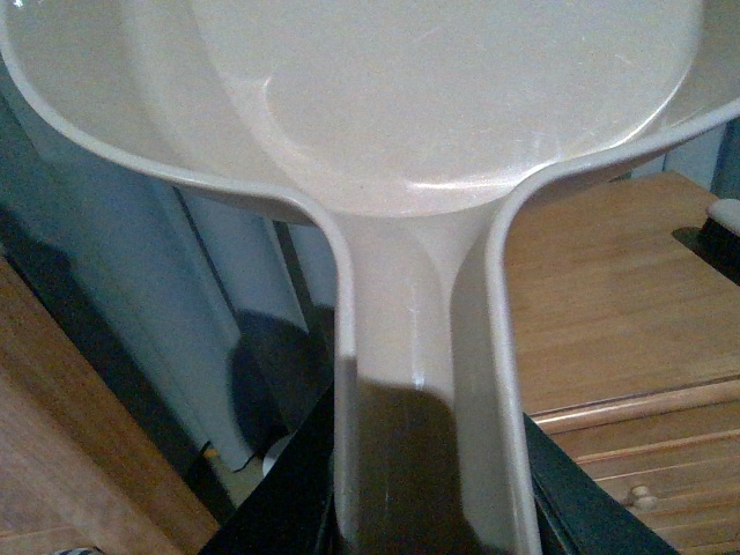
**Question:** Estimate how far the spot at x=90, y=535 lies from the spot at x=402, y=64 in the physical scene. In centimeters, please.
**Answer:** 40.8 centimeters

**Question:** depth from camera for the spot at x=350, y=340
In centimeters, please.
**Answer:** 7.4 centimeters

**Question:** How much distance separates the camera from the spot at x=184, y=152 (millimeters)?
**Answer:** 158 millimeters

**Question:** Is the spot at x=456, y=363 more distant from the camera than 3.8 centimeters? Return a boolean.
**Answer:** true

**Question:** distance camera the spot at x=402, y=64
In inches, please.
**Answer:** 6.2 inches

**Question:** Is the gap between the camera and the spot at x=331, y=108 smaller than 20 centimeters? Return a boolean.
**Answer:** true

